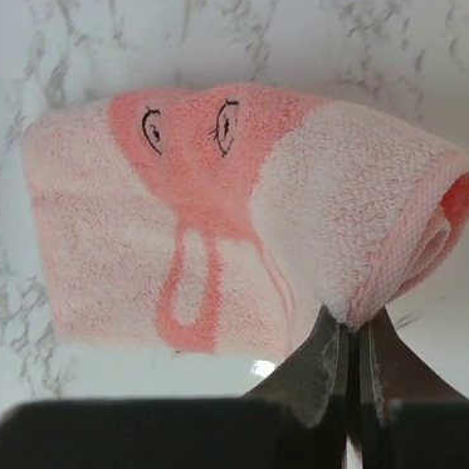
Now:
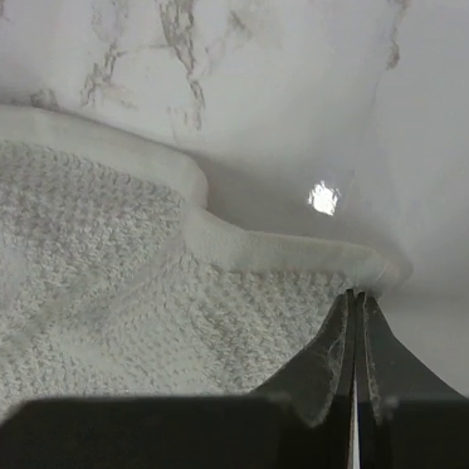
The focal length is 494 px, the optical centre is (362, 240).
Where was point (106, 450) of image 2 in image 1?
on the gripper
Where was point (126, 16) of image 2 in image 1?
[23, 94]
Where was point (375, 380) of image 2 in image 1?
on the gripper
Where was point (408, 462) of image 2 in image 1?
on the gripper
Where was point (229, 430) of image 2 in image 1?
on the gripper
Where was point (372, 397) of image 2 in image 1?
on the gripper
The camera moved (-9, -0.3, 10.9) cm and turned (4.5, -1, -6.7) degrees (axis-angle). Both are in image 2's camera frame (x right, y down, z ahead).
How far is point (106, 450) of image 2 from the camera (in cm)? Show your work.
In image 1: it moves with the camera, so can't triangulate
Depth by eye ≈ 3.2 cm
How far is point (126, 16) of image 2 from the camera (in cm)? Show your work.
In image 1: (23, 94)
Lens distortion: small
Corrected for the turn = (23, 94) rotated by (-4.5, 1, 6.7) degrees = (59, 100)
Shift in y = 100 - 16 = 84 px
Pixels from centre = 100 - 240 = -140 px
Depth = (focal length * move down - pixels from centre * move ahead) / shift = (494 * (-0.3) - (-140) * 10.9) / 84 = (-148.2 - (-1526)) / 84 = 1377.8 / 84 = 16.4 cm
